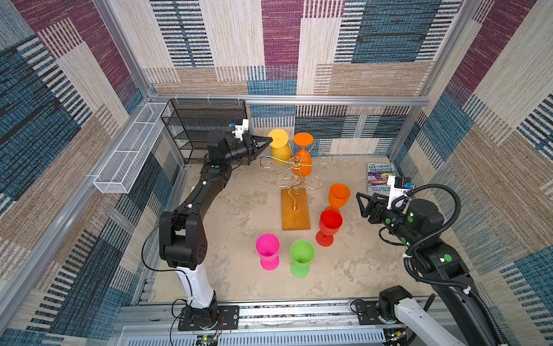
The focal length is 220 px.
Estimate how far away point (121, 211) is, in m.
0.791
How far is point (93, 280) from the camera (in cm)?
66.6
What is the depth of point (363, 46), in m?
0.829
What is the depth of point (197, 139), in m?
1.166
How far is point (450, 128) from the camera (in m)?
0.840
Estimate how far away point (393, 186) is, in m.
0.583
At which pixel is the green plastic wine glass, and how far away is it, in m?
(302, 252), 0.811 m
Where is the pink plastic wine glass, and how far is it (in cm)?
(268, 245), 81.1 cm
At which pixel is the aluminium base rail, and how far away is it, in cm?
(326, 324), 74.2 cm
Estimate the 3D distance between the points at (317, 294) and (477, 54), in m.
0.980
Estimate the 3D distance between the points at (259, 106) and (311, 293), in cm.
82.2
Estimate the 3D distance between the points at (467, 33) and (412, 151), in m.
0.493
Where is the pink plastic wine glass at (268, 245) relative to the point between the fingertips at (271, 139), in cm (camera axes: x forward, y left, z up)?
2.9, 1.5, -38.7
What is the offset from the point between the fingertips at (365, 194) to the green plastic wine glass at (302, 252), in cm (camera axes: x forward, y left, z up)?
12.1, 18.4, -22.5
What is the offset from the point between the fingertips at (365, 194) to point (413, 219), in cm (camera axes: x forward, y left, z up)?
-19.6, -3.1, -4.5
